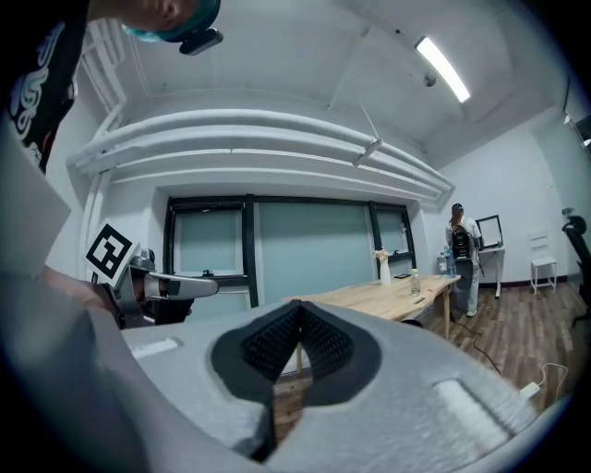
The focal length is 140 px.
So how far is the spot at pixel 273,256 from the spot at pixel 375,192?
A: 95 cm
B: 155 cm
B
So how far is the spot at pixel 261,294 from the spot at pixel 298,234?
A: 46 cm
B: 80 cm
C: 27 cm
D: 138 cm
B
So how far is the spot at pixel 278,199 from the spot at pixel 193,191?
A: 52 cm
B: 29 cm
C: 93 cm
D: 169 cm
C
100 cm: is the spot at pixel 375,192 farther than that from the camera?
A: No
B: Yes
B
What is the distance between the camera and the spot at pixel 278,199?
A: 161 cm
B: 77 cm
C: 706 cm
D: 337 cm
A
